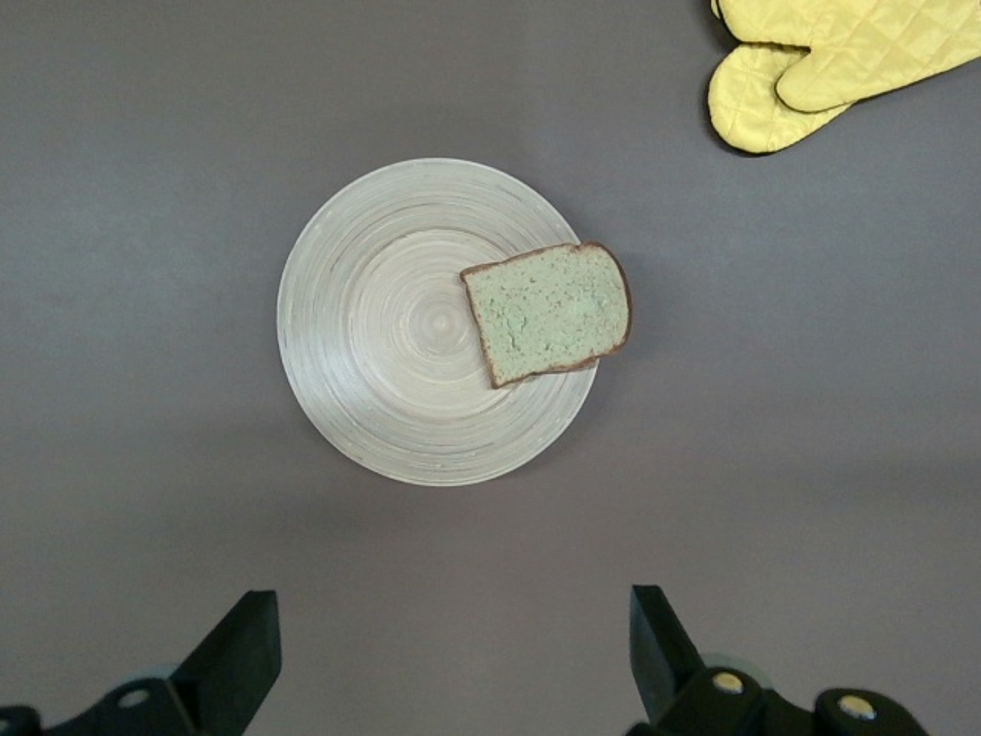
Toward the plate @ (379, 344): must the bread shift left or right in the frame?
left
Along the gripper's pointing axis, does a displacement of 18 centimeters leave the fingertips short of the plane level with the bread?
yes
